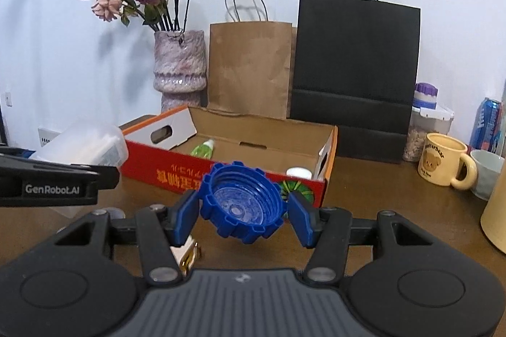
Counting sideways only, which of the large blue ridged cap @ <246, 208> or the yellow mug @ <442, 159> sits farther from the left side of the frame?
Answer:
the yellow mug
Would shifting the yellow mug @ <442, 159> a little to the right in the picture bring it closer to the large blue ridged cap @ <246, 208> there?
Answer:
no
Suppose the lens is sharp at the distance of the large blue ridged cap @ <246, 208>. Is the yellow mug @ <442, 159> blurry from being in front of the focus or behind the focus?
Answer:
behind the focus
